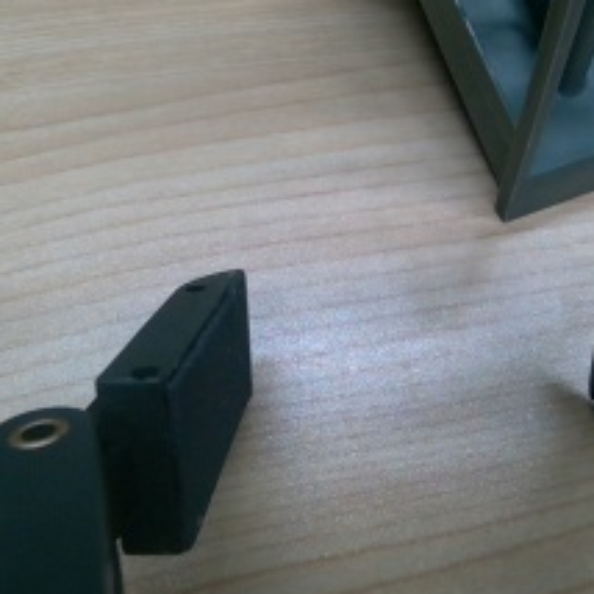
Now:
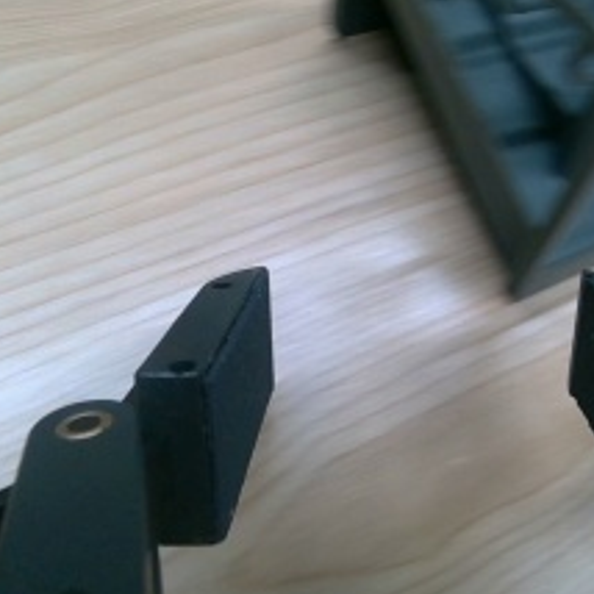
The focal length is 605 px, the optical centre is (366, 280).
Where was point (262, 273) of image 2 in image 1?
on the gripper
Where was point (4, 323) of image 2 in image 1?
out of view
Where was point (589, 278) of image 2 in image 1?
on the gripper
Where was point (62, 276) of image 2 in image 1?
out of view
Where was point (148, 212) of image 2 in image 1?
out of view
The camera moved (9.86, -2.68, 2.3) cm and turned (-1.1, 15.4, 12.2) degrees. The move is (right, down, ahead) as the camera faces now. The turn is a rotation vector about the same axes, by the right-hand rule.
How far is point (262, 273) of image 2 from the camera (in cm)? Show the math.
Match in image 1: it moves with the camera, so can't triangulate
Estimated depth ≈ 9.4 cm
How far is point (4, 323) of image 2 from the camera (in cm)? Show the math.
Match in image 1: out of view, so can't triangulate
Estimated depth ≈ 11.5 cm
